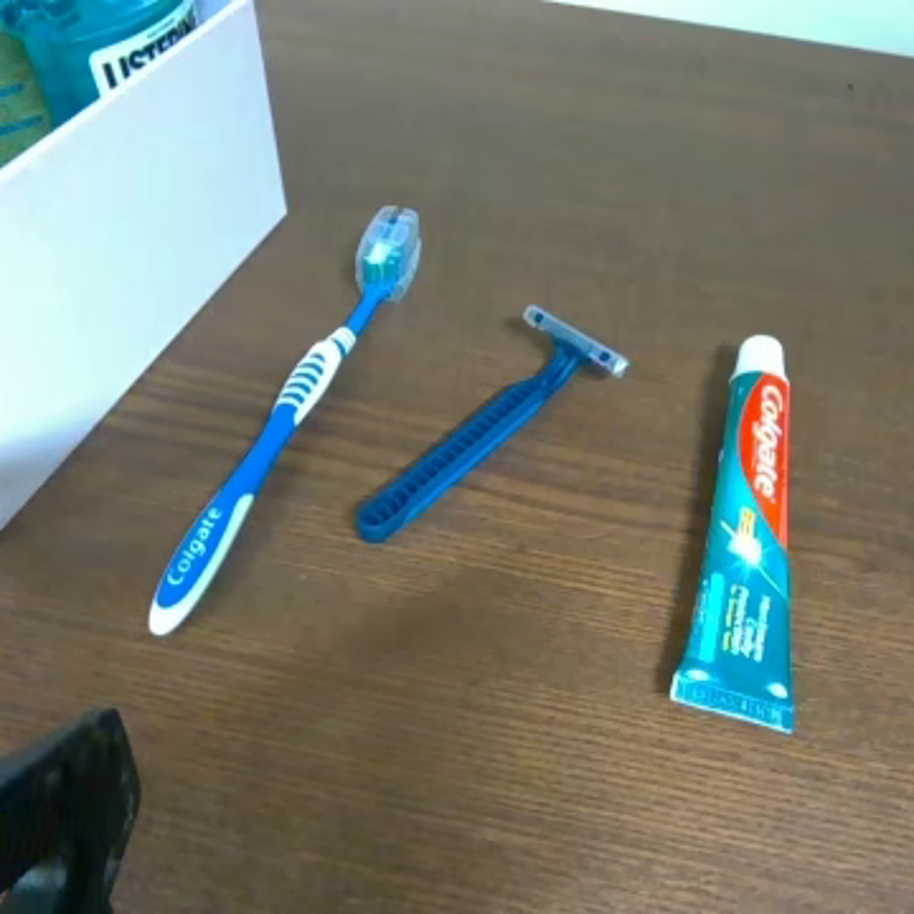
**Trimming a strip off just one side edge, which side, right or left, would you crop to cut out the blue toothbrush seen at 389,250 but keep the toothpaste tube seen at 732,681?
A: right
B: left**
B

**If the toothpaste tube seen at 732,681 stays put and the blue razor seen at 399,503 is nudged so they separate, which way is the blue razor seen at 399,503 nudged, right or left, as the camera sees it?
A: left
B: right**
A

